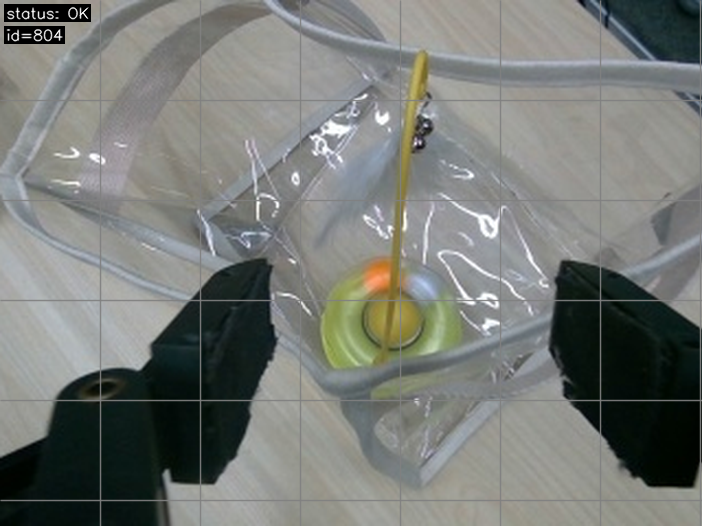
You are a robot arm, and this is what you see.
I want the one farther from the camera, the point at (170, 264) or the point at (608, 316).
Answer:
The point at (170, 264).
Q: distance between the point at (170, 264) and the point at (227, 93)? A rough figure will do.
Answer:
6 in.
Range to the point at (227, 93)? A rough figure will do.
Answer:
15 in.
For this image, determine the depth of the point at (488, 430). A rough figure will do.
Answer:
13 in.
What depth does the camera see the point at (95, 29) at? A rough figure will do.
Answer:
9 in.
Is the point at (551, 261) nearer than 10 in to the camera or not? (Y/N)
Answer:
N.
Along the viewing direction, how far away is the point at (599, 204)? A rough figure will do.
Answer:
14 in.
